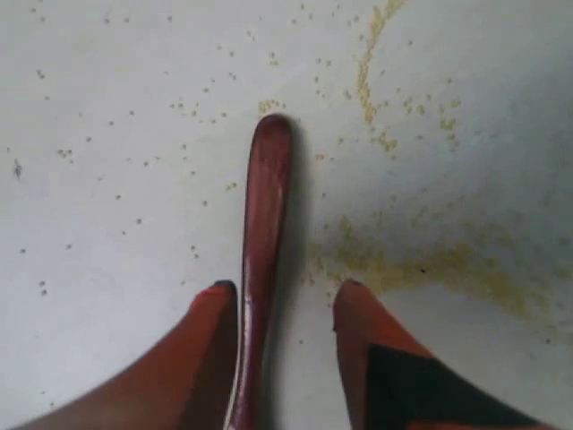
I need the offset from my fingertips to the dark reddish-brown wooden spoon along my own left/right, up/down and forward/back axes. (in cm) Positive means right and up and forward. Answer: [-0.6, 3.5, 3.9]
